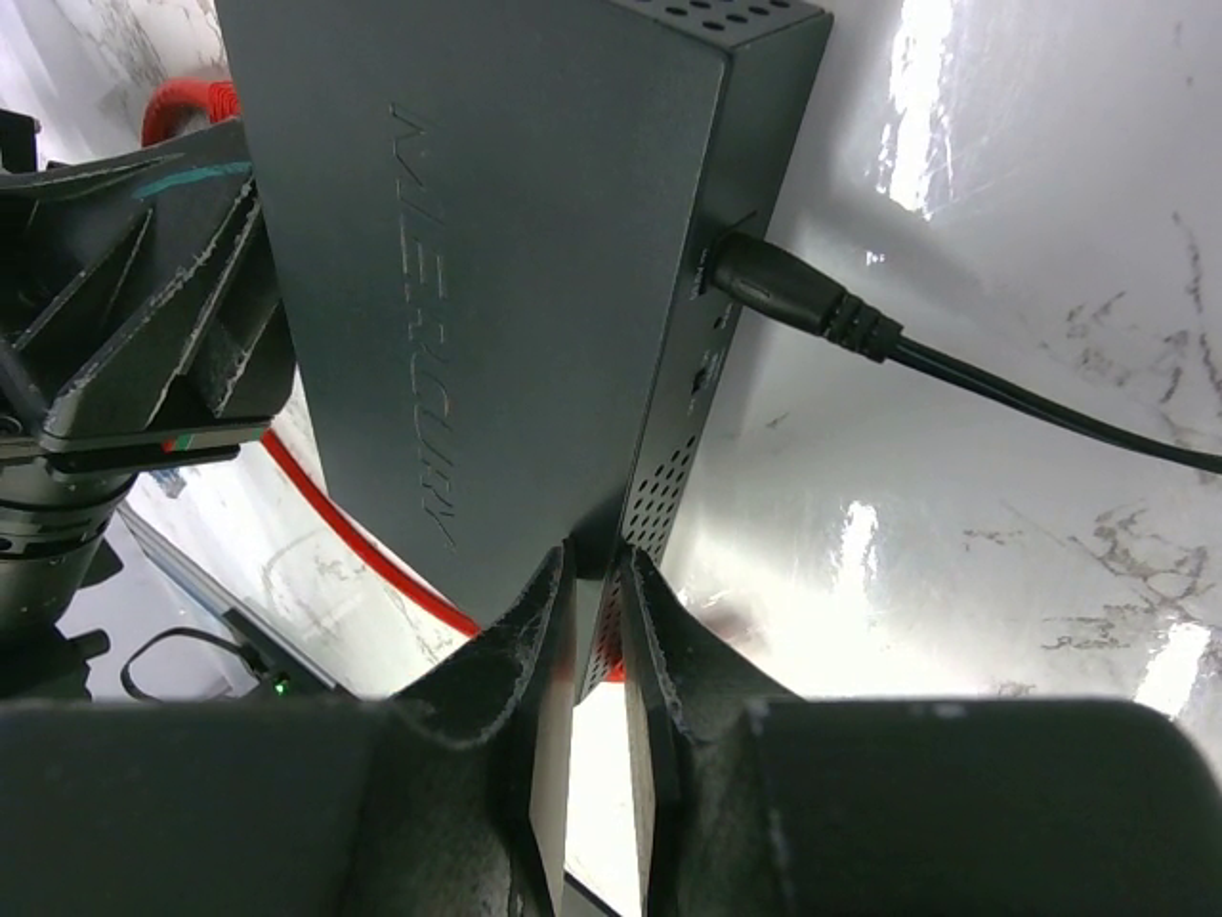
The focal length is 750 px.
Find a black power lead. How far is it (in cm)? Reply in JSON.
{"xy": [770, 281], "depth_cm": 10.0}
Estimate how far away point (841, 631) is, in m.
0.151
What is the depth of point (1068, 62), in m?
0.079
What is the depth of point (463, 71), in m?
0.103
